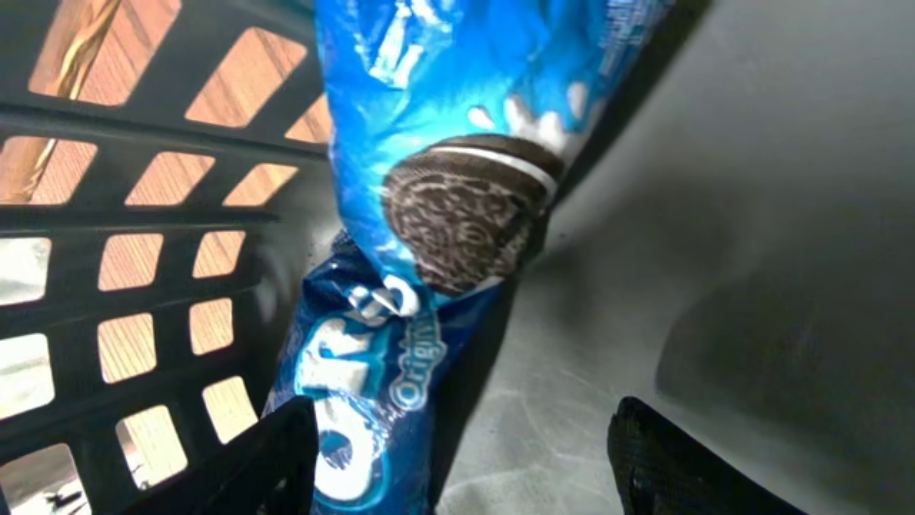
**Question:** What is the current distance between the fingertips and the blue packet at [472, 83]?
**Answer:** 6.5 centimetres

